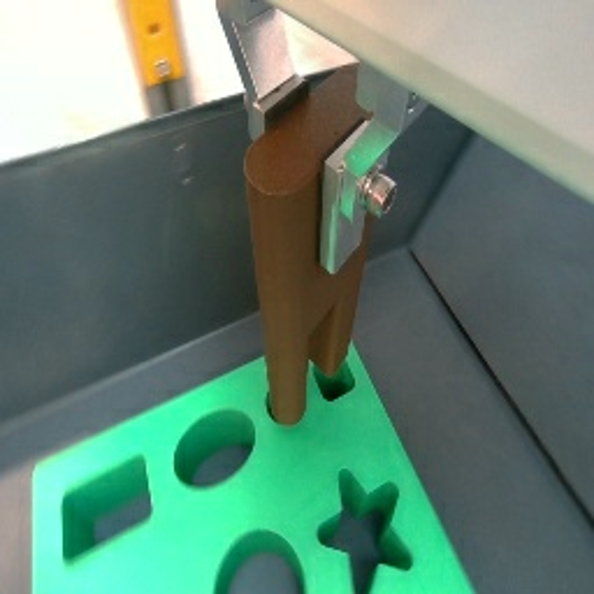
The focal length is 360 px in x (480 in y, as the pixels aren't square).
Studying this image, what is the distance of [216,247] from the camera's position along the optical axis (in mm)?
314

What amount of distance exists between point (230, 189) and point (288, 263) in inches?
7.31

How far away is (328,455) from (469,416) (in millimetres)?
145

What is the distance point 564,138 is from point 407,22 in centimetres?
3.3

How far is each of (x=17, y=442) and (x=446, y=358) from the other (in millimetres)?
375

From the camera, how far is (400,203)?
371 millimetres

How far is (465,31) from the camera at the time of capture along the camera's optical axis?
0.07 metres

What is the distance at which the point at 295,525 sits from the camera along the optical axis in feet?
0.72

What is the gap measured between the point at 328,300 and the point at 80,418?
25.2 cm

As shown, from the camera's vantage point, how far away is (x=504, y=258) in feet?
1.07

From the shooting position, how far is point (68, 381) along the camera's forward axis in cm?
30.8

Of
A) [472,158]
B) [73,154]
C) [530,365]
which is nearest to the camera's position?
[73,154]

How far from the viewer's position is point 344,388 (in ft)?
0.96

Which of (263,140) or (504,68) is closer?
(504,68)

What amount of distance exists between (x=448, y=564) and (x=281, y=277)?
0.18m

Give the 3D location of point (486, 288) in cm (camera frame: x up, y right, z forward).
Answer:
(0.6, 18.2, 33.5)

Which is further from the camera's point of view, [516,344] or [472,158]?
[472,158]

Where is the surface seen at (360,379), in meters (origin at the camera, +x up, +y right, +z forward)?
(-0.046, 0.052, 0.270)

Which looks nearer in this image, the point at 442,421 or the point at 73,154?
the point at 73,154

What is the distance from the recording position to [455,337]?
0.35 m

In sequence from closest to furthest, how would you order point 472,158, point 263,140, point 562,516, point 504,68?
point 504,68
point 263,140
point 562,516
point 472,158

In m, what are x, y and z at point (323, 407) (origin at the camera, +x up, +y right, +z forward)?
(-0.059, 0.024, 0.259)

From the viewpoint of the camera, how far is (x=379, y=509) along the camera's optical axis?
0.26m
